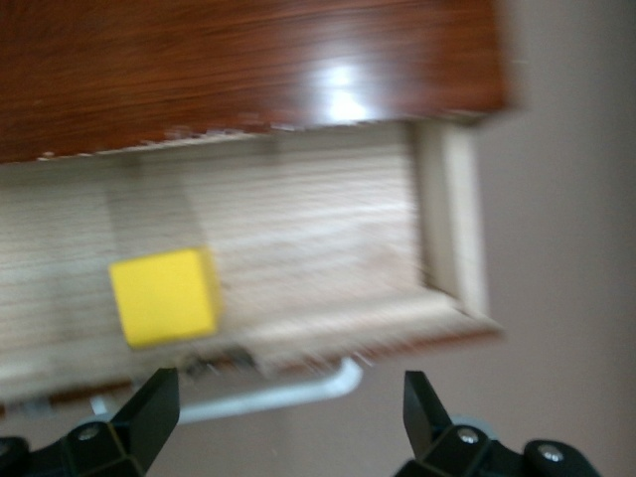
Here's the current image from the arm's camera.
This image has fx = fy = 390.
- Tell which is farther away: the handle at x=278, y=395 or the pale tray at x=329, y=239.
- The handle.
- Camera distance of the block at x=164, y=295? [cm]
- 20.7cm.
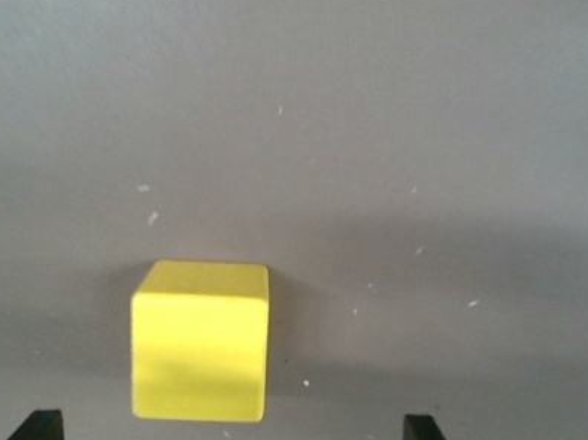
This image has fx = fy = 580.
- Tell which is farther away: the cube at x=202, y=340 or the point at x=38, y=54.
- The point at x=38, y=54.
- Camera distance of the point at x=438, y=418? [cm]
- 26.5cm.
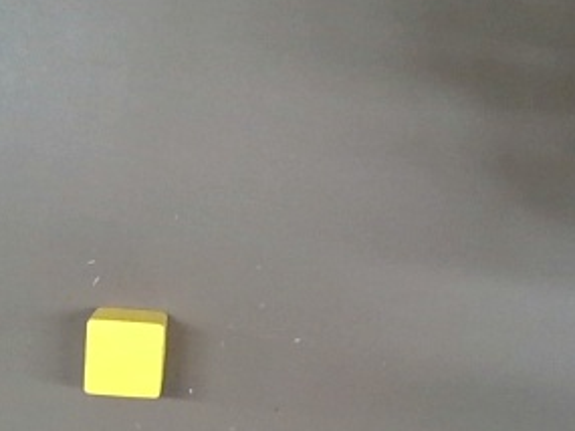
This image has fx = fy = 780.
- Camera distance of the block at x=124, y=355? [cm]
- 48.1cm.
